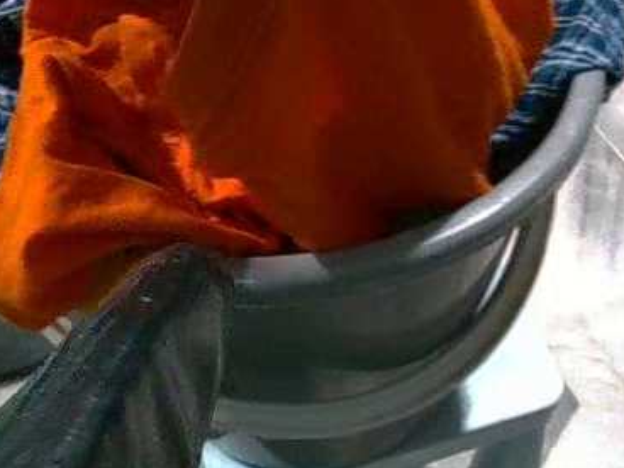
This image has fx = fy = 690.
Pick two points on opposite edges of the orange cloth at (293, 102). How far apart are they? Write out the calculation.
Actual span ≈ 17.5 cm
Endpoints: (19, 102), (512, 102)
Apparent span = 512 − 19 = 493 px
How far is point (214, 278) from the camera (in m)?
0.092
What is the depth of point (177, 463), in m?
0.079
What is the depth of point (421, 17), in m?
0.203
